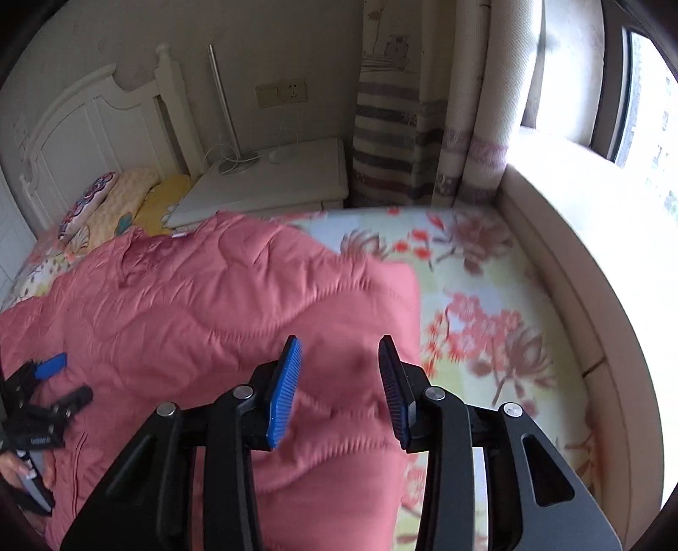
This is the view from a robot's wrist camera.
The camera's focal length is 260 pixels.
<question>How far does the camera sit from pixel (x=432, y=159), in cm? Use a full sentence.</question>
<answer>The estimated depth of pixel (x=432, y=159) from the camera is 45.2 centimetres.</answer>
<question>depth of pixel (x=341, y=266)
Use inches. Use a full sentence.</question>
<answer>Looking through the camera, pixel (x=341, y=266) is about 7.5 inches away.</answer>
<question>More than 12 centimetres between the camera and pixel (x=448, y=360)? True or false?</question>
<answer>True.</answer>
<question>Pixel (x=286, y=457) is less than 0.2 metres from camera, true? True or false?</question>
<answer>True.</answer>
